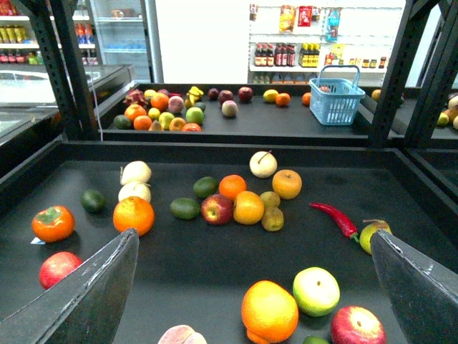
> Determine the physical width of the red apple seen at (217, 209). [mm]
80 millimeters wide.
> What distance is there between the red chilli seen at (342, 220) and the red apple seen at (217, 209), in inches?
About 12 inches, straight-line.
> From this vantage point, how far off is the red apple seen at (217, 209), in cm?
71 centimeters or so.
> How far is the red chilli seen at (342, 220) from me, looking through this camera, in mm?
Close to 715 millimeters.
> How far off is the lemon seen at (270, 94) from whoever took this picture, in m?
1.58 meters from the camera.
